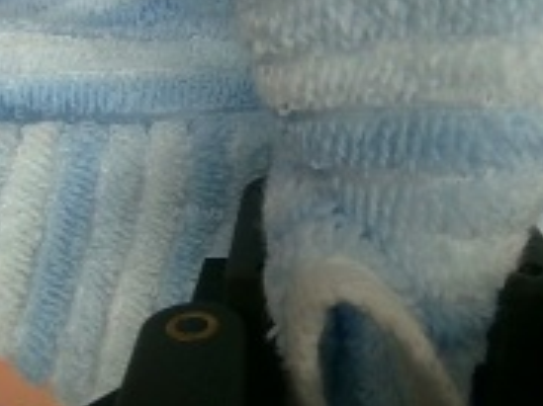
deeper object, the point at (342, 78) vs the point at (129, 51): point at (129, 51)
the point at (48, 312) vs the point at (238, 327) closest: point at (238, 327)
the point at (108, 13) / the point at (48, 312) distance (cm): 4.9
the point at (129, 51) distance from the point at (342, 78) (cm): 4.2
the point at (256, 170) z-depth (cm): 10.1
range to the point at (108, 13) (cm): 10.6
